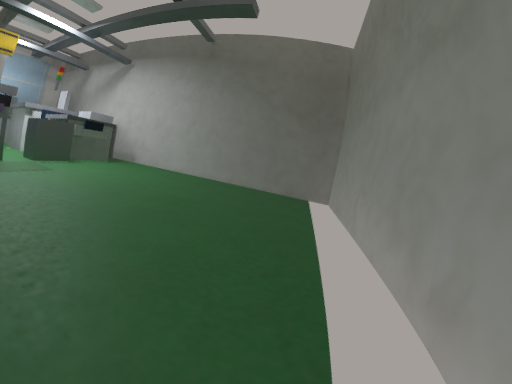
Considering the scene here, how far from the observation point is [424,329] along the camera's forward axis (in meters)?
0.773

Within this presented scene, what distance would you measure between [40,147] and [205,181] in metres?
3.889

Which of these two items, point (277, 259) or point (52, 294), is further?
point (277, 259)

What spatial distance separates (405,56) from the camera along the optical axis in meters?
1.604

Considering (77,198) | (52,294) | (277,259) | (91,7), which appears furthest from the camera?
(91,7)

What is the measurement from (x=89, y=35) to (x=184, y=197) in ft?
20.593

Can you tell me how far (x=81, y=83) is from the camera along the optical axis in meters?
7.058

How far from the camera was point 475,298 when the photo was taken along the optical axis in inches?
20.79

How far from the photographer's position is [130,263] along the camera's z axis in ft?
3.536

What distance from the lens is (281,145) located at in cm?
570.2

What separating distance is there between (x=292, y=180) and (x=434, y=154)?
4.623m

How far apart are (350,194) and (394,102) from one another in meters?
1.693

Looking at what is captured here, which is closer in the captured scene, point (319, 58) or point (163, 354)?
point (163, 354)

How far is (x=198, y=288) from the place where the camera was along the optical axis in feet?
3.393

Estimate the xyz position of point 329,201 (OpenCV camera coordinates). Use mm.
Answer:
(1786, 231, 5484)

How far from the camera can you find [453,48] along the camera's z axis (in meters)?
0.824

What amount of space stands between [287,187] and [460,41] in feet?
16.662

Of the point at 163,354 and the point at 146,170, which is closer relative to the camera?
the point at 163,354

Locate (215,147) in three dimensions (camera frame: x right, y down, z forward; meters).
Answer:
(-1.073, -1.179, 6.051)

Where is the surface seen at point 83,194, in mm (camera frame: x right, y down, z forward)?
(-1848, 27, 2031)

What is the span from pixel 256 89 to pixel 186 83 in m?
2.123

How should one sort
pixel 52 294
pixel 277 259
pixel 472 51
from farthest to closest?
pixel 277 259, pixel 472 51, pixel 52 294

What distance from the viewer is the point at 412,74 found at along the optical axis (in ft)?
4.807
